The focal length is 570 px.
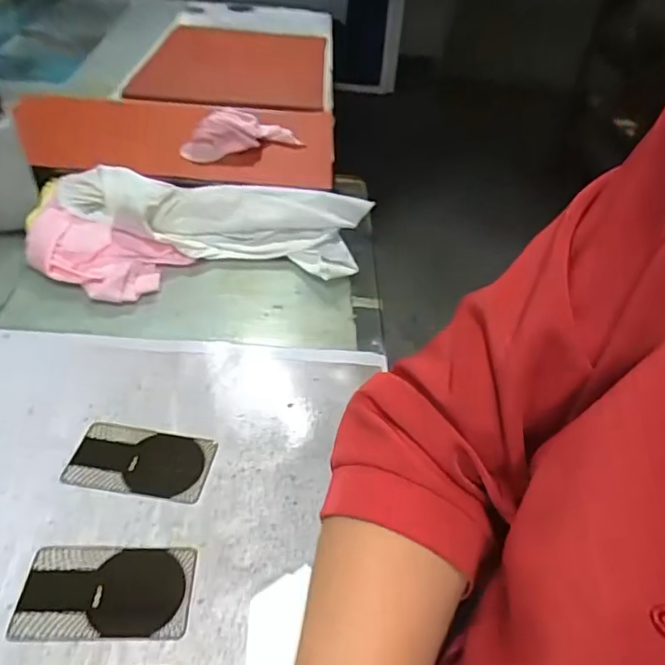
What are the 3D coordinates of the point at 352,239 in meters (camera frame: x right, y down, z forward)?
(0.021, -0.097, 0.599)

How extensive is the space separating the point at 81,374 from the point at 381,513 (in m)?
0.27

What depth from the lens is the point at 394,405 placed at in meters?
0.27

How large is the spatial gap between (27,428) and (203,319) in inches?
6.30

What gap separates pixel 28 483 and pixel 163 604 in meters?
0.12

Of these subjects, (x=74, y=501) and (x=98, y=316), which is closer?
(x=74, y=501)

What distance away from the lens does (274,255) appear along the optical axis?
0.57 m

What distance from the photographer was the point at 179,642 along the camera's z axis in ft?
0.94

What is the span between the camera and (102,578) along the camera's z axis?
30.6 centimetres

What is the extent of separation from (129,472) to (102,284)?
0.20 m

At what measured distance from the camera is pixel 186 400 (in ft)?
1.34

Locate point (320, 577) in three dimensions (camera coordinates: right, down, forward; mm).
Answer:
(-5, 104, 242)

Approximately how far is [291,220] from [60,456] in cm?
32.2

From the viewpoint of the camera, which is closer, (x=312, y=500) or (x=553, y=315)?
(x=553, y=315)

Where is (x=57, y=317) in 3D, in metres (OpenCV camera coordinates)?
(-0.230, -0.013, 0.477)

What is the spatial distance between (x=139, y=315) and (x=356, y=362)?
0.19 m

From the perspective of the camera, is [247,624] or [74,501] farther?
[74,501]

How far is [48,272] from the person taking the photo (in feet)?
1.65

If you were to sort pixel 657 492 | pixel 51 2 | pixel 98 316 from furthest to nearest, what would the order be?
pixel 51 2
pixel 98 316
pixel 657 492

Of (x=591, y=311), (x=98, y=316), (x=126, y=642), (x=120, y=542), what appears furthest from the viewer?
(x=98, y=316)

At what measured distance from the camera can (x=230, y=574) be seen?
0.31m

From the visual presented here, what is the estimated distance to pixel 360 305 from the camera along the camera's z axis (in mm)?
524

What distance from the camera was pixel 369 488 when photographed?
0.832ft
